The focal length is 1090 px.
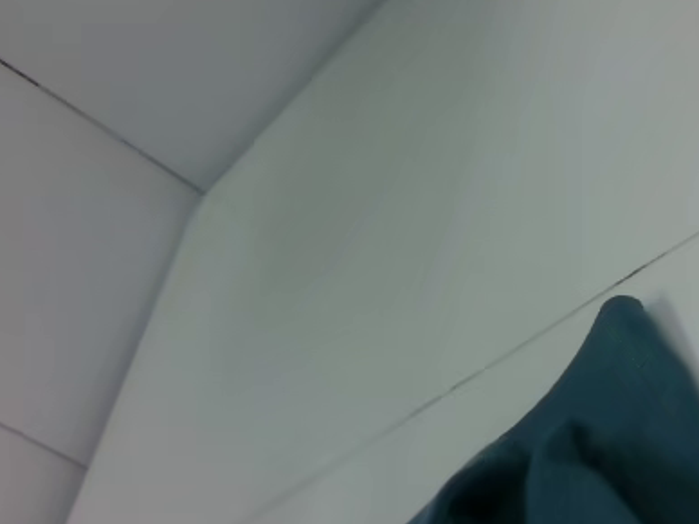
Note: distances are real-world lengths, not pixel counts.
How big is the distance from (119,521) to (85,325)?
0.32 metres

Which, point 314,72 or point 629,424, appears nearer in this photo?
point 629,424

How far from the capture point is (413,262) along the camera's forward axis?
655 millimetres

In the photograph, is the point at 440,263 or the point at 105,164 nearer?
the point at 440,263

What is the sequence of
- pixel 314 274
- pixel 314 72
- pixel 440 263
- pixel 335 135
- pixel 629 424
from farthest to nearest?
pixel 314 72 → pixel 335 135 → pixel 314 274 → pixel 440 263 → pixel 629 424

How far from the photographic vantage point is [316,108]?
1068 millimetres

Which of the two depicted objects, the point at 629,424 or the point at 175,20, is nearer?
the point at 629,424

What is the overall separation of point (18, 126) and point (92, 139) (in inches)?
3.23

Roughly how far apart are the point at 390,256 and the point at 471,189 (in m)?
0.08

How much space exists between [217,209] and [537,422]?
2.632 ft

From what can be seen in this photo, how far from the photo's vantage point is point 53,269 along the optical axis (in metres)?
1.15

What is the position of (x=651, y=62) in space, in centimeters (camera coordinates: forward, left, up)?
(53.8, -14.9, 9.8)

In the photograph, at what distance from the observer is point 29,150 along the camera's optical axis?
1183mm

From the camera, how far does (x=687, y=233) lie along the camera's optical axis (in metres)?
0.43

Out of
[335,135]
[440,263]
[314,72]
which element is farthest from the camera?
[314,72]

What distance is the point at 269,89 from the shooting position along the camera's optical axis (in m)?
1.16

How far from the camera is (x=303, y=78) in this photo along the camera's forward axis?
114.3 cm

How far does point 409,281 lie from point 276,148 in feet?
1.65

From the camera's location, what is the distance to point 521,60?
688mm

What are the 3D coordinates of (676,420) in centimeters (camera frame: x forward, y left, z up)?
(37.0, -11.2, -5.4)

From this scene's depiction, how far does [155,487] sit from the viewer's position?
2.754 feet

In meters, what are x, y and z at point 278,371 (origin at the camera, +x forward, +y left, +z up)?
(0.749, 0.049, -0.076)

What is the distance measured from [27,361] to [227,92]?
1.133 ft
